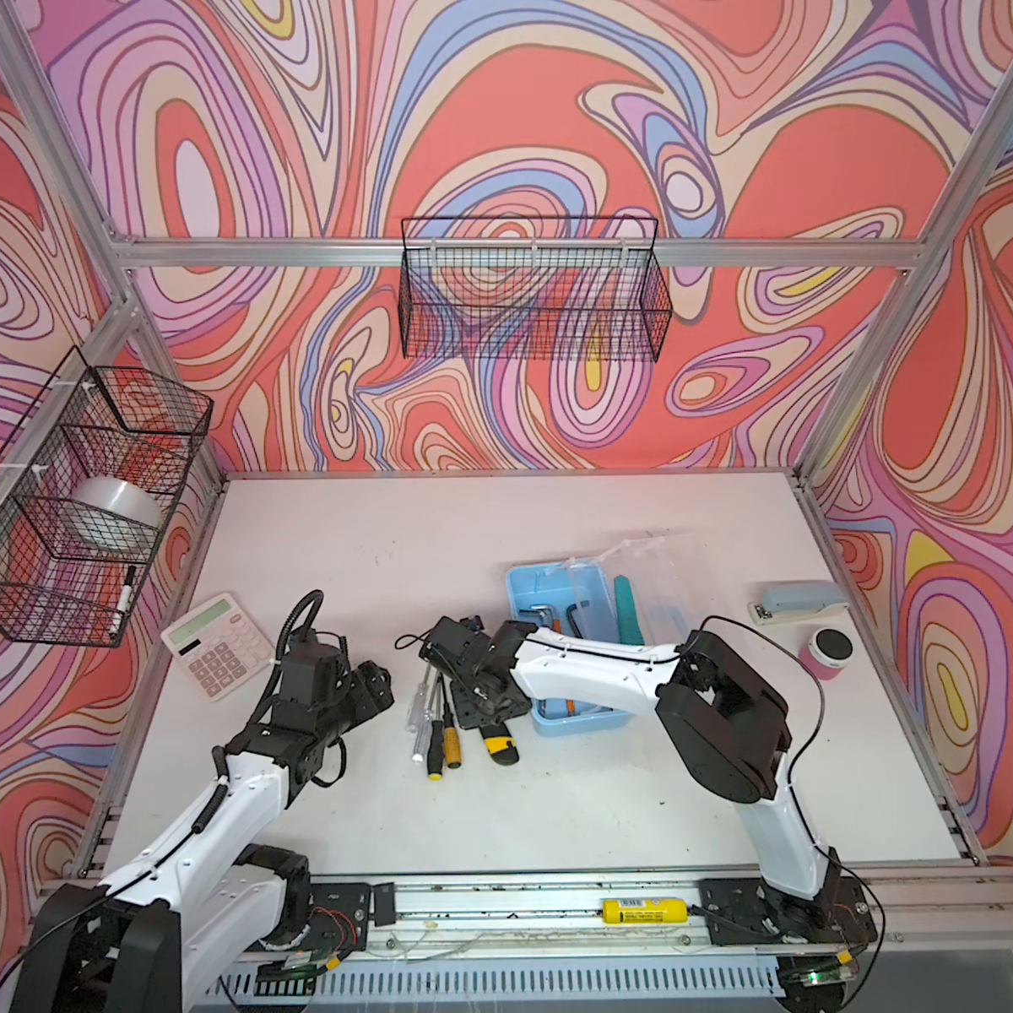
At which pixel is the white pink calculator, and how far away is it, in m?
(222, 648), 0.958 m
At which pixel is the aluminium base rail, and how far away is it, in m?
(929, 911), 0.768 m
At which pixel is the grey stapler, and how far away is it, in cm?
(782, 598), 98.6 cm
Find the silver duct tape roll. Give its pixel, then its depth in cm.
(105, 517), 70.7 cm
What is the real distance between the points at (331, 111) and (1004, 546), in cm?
104.2
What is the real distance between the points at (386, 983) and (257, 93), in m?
1.096
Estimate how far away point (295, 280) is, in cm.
98.1
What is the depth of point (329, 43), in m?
0.758
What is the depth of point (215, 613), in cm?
99.2
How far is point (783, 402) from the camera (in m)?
1.170
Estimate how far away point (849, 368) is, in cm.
109.7
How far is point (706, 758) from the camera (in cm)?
52.0
